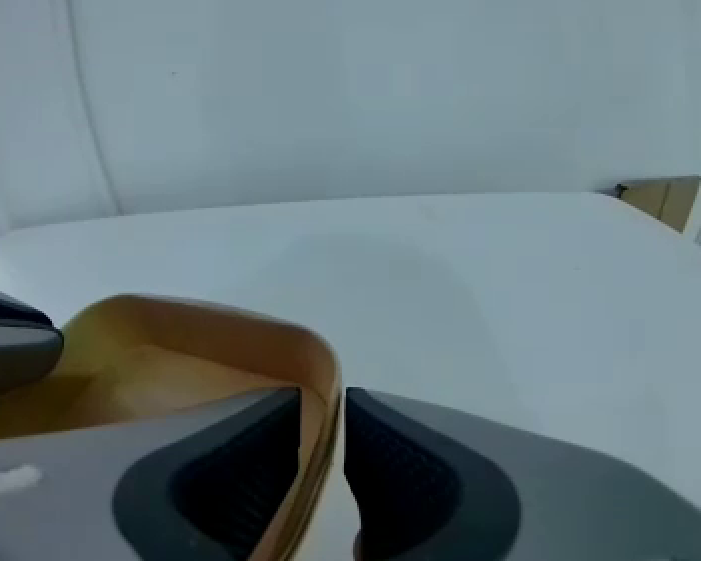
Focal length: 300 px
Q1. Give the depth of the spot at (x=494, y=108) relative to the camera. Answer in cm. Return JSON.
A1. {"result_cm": 44.5}

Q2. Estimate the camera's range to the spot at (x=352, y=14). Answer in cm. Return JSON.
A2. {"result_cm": 33.9}

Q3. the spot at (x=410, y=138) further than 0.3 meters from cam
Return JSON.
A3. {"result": true}

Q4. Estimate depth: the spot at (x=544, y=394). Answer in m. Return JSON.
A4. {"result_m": 0.171}

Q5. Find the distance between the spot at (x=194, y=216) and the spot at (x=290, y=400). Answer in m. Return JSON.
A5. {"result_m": 0.384}

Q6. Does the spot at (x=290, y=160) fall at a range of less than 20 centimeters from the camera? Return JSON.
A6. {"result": false}

